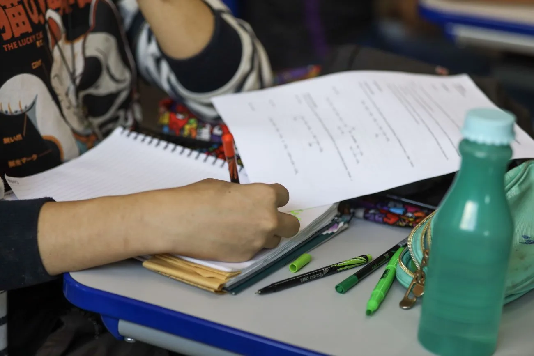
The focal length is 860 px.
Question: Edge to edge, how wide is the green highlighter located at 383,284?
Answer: 0.011 meters

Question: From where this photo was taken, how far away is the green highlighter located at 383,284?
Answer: 0.755 meters

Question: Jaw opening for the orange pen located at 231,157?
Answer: 0.008 meters

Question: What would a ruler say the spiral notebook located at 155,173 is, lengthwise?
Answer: 0.331 meters

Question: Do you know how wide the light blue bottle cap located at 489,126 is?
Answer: 0.036 meters

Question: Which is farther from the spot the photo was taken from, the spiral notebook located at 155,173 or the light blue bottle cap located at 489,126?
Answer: The spiral notebook

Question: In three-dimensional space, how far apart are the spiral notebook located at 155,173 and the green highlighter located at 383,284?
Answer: 0.283 meters

